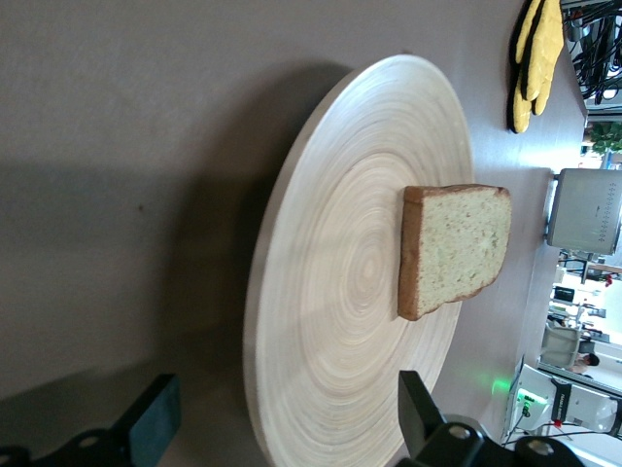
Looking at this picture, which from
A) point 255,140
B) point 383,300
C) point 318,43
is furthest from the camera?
point 383,300

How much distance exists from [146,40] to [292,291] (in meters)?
0.130

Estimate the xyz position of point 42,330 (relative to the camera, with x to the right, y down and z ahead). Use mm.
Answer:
(-95, 32, 130)

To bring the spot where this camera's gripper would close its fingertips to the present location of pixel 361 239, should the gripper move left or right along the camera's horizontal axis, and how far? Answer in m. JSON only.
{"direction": "right", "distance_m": 0.044}

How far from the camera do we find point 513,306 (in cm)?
93.0

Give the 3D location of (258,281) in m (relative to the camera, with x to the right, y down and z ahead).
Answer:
(-0.023, 0.018, 0.154)

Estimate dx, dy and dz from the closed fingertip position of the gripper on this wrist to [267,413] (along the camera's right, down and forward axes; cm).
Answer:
(-1.1, 1.8, 0.7)

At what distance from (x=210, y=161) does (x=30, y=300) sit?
0.088 m

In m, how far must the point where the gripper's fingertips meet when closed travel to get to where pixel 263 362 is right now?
0.014

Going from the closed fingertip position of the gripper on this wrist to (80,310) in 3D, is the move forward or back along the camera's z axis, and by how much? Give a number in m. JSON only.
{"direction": "back", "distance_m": 0.025}

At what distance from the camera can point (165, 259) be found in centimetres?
16.5

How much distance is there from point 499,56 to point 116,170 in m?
0.531

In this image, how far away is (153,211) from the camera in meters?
0.156

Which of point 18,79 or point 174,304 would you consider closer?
point 18,79

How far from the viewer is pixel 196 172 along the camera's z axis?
0.170 meters

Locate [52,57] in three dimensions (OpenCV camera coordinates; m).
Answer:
(-0.084, -0.058, 0.120)

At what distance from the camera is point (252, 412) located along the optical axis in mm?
168

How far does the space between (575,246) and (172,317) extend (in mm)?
1284

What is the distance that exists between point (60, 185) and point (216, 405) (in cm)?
13.7

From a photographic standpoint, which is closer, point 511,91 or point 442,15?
point 442,15

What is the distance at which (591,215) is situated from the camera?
1.107m

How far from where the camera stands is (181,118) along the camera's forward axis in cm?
15.8

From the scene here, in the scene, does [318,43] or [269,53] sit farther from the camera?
[318,43]

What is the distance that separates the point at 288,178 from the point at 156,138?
0.181ft

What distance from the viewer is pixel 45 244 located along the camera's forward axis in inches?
4.98

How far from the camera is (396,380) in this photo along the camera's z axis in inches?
13.15

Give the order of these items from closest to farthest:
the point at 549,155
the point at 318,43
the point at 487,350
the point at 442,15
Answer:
the point at 318,43 < the point at 442,15 < the point at 487,350 < the point at 549,155
